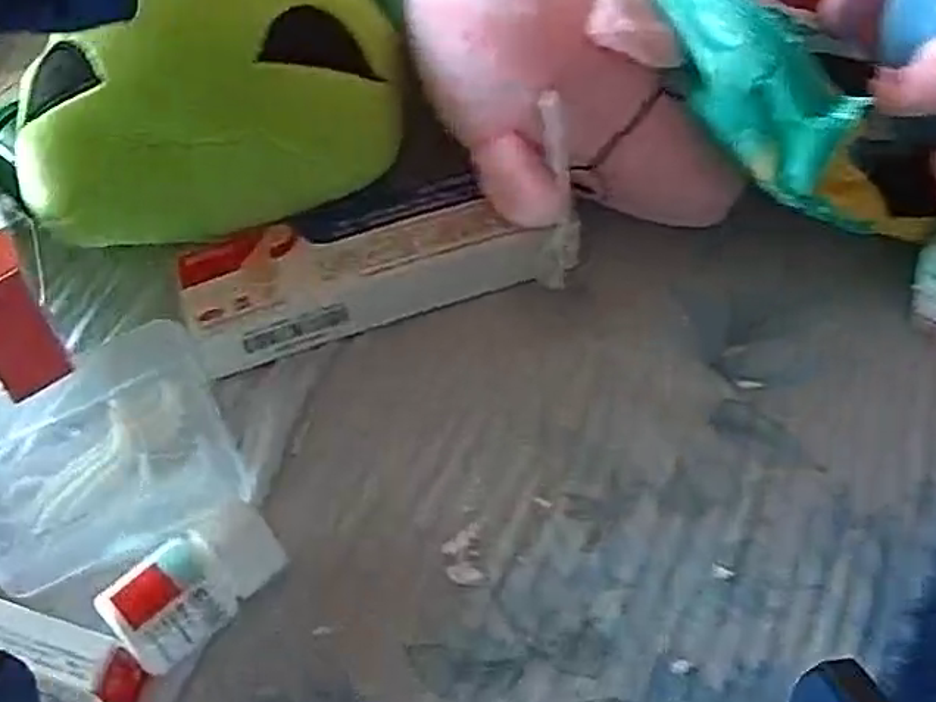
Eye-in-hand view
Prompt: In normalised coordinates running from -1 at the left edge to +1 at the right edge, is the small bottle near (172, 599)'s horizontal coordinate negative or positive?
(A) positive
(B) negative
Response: (B) negative

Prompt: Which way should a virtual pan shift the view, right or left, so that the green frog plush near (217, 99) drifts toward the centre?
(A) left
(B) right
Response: (A) left

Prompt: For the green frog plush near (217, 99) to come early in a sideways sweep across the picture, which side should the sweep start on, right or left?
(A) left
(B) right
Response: (A) left

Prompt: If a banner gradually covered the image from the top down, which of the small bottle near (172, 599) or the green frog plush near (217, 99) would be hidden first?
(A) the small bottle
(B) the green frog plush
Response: (B) the green frog plush

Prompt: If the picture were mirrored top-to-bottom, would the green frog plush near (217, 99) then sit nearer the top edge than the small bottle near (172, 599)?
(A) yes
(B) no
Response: (B) no

